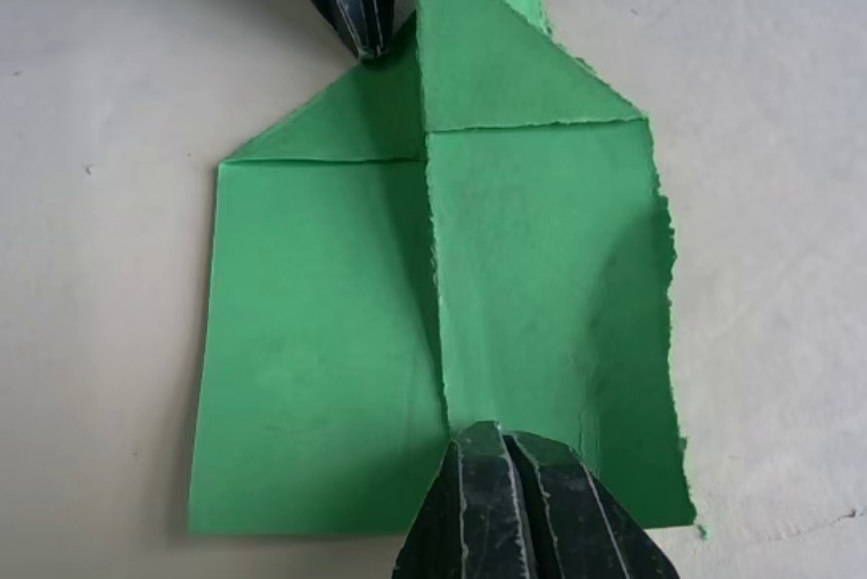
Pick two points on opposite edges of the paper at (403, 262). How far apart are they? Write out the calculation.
True size ≈ 8.9 cm
Endpoints: (214, 267), (673, 256)
Size in pixels = √((673 − 214)² + (267 − 256)²) = 459 px
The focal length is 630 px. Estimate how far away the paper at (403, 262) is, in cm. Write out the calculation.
Depth = focal length × true size ÷ size in pixels = 630 × 8.9 ÷ 459 = 12.2 cm
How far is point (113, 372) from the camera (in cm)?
11.5
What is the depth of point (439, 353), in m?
0.113
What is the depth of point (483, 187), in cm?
12.3
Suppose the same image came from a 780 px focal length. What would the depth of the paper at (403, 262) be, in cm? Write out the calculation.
Depth = focal length × true size ÷ size in pixels = 780 × 8.9 ÷ 459 = 15.1 cm
